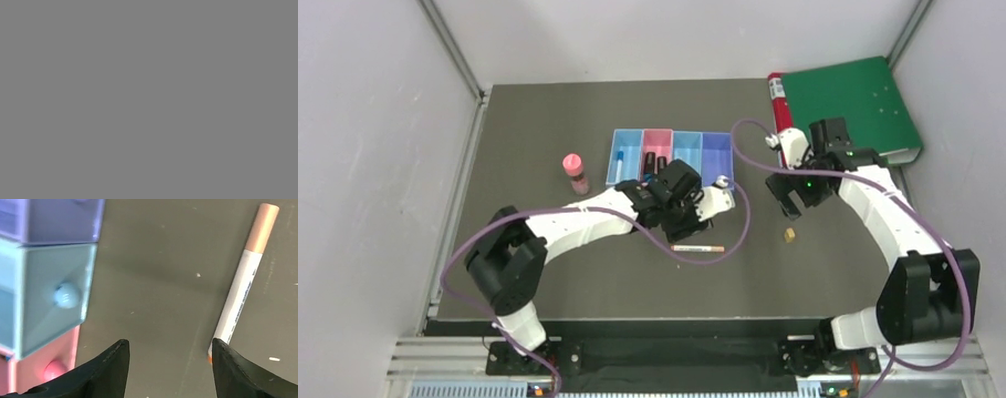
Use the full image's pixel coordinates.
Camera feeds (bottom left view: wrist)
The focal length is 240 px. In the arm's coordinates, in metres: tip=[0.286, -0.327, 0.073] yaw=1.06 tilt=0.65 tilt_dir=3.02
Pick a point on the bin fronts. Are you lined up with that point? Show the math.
Bin fronts: at (29, 289)
Where the gripper would land, going straight down: (188, 319)
Error right in the image ≈ -0.080 m
Error up in the image ≈ 0.035 m
Image right, in the arm's axes = (cos(yaw), sin(yaw)) = (cos(1.06), sin(1.06)) = (0.489, 0.872)
Image up, in the arm's axes = (-sin(yaw), cos(yaw)) = (-0.872, 0.489)
Move = error right × image right + error up × image up = -0.080 × (0.489, 0.872) + 0.035 × (-0.872, 0.489) = (-0.070, -0.053) m
Goal = tip + move = (0.286, -0.327) + (-0.070, -0.053) = (0.216, -0.380) m
Length of the move = √((-0.070)² + (-0.053)²) = 0.088 m
Lined up (within 0.02 m)? 0.088 ≥ 0.02, so no
